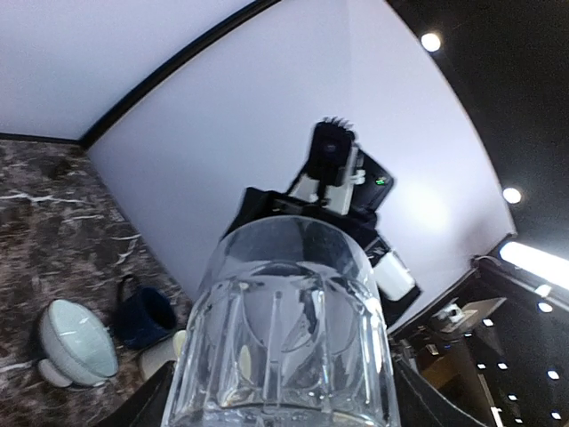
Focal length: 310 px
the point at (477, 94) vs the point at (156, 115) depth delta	1.489 m.
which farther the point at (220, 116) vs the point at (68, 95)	The point at (220, 116).
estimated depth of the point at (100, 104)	0.656 m.
